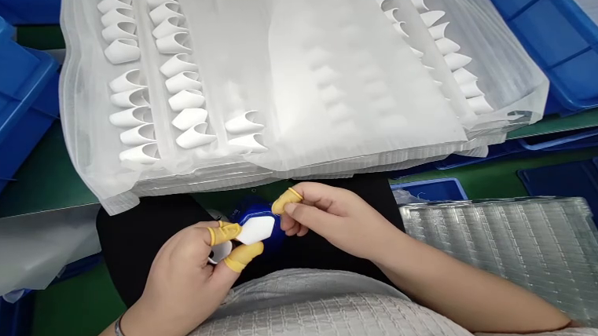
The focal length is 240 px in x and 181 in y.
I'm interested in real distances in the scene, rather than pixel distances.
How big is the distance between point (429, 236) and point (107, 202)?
0.620 m

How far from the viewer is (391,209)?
21.07 inches

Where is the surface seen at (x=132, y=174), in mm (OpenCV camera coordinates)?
(-148, 8, 201)

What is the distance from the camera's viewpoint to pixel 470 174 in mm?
1438

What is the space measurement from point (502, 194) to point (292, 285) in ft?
5.108

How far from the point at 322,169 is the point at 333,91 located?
0.379 ft

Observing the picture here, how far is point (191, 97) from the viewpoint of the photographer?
25.3 centimetres

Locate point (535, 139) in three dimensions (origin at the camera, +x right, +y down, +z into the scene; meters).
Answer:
(0.590, -0.093, 0.696)

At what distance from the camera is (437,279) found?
8.97 inches

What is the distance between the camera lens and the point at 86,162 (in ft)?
0.644

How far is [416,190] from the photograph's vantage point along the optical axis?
1.079 meters

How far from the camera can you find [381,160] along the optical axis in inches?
12.24

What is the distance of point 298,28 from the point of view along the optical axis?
0.975 ft

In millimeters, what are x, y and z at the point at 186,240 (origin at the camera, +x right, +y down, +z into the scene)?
(-88, 75, 182)

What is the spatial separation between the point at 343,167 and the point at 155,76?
24.6cm

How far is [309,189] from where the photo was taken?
0.768 feet
